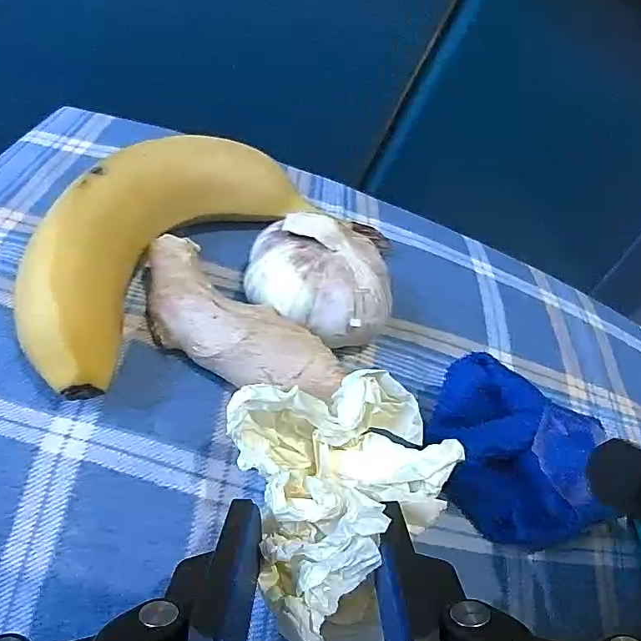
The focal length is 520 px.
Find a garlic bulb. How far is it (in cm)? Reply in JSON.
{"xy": [320, 287], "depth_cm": 16.9}
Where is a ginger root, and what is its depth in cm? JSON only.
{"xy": [231, 330], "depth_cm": 15.6}
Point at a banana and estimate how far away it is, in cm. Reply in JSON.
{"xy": [114, 237], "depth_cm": 15.2}
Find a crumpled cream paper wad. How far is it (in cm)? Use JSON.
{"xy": [331, 479], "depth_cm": 11.8}
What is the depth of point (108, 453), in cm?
13.7
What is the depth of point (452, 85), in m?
0.405
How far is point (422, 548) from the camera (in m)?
0.156
